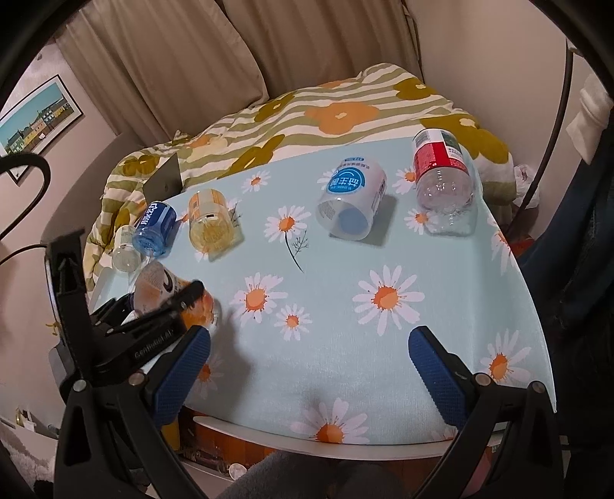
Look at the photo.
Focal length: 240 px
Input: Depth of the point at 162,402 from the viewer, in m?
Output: 0.061 m
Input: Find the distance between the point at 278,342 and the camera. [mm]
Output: 215 mm
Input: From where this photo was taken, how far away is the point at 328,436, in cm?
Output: 15.1 cm
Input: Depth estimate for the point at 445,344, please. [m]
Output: 0.162 m
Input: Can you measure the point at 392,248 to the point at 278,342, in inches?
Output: 5.8 in
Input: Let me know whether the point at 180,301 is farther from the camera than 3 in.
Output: Yep
